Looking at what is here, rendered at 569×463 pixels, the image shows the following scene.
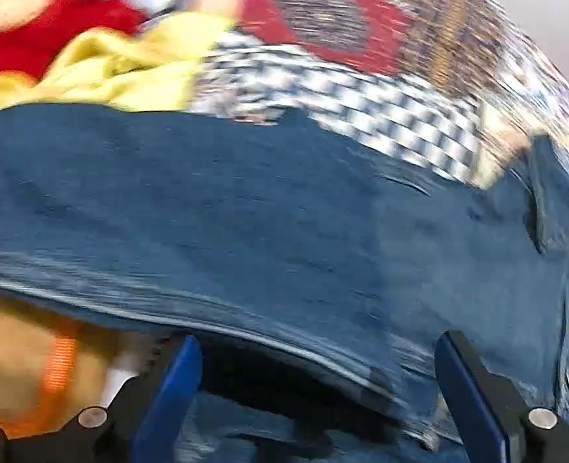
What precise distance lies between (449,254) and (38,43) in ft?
1.205

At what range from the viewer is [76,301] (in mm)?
136

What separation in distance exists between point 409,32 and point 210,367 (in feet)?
1.464

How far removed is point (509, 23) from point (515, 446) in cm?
76.2

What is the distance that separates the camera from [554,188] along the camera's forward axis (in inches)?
11.26

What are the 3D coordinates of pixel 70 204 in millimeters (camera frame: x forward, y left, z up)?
(162, 96, 12)

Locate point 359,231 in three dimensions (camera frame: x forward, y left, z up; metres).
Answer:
(0.237, -0.045, 0.000)

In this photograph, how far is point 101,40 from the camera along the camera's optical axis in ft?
1.011

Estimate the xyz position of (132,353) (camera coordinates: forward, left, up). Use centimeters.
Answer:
(16.2, 6.7, -5.3)

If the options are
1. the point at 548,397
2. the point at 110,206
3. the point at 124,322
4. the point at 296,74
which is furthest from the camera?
the point at 296,74

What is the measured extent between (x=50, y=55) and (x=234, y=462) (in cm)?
34.0

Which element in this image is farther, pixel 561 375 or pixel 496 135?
pixel 496 135

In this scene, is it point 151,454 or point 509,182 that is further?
point 509,182

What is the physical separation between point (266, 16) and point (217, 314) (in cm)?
31.7

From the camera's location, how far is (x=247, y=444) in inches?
6.90

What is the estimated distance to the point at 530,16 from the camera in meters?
1.126

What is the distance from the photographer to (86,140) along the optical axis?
18.3 centimetres

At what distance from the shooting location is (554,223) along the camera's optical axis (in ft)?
0.906

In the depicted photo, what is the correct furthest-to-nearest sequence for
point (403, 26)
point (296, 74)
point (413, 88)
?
point (403, 26)
point (413, 88)
point (296, 74)

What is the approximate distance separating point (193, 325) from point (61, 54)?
0.296 m

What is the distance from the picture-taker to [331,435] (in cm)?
19.1

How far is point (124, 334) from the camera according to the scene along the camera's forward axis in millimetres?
161
